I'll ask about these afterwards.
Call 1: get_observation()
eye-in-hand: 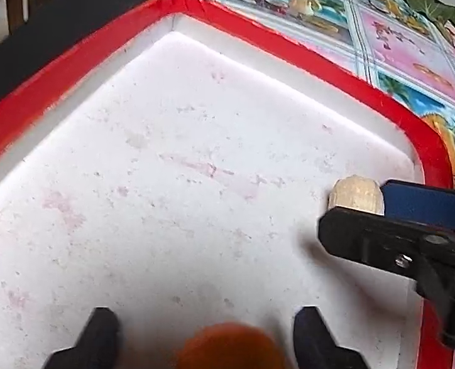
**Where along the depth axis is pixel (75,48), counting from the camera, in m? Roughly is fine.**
0.17

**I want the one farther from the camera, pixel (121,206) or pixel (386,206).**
pixel (386,206)

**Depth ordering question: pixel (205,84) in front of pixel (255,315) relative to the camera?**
nope

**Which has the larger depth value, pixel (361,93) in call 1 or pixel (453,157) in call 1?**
pixel (453,157) in call 1

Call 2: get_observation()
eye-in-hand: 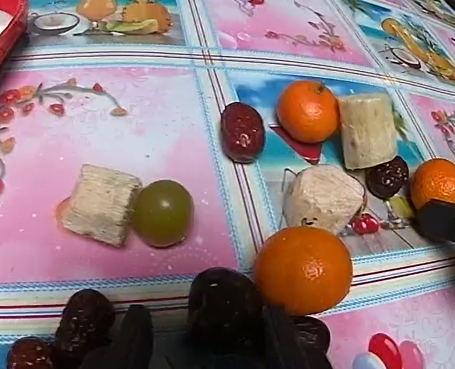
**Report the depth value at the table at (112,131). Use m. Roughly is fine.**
0.18

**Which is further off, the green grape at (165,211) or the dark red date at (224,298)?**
green grape

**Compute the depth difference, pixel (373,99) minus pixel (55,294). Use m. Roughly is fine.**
0.05

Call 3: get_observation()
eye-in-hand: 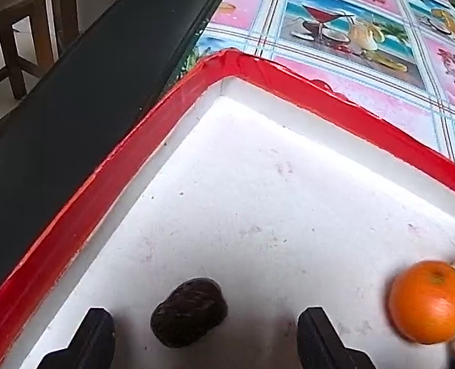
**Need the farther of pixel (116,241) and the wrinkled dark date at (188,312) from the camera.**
pixel (116,241)

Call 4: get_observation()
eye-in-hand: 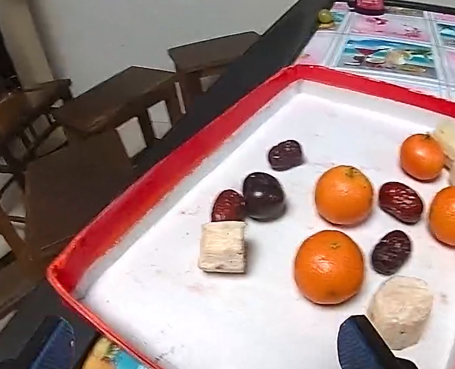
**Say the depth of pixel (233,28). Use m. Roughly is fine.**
1.51

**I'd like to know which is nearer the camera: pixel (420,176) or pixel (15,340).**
pixel (15,340)

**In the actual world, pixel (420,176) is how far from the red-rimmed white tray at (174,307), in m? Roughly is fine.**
0.18

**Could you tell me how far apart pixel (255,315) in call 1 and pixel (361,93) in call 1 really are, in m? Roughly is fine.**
0.16

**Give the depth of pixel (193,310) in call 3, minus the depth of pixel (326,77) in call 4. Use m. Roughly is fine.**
-0.23

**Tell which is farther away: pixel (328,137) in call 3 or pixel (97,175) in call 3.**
pixel (328,137) in call 3

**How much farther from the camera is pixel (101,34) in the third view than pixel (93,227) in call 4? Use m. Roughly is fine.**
0.03

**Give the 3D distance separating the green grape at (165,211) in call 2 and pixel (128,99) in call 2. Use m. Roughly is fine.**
0.08

